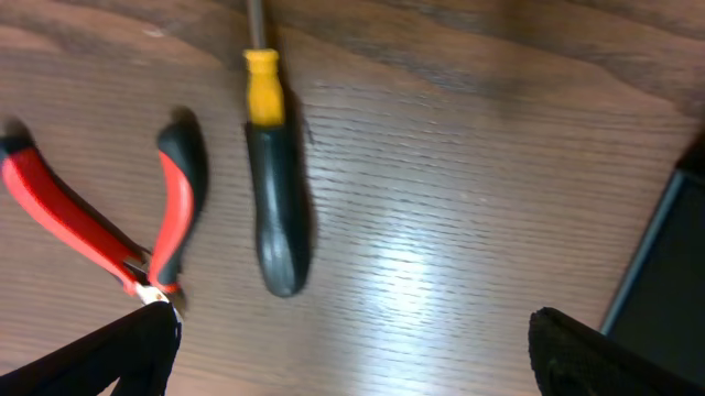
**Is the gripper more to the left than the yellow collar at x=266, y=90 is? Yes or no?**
No

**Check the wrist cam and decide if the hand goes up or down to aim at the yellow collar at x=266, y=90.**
up

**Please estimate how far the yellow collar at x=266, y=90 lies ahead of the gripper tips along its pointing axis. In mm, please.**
54

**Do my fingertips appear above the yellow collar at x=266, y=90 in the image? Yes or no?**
No

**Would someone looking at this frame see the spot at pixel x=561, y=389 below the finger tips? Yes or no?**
Yes

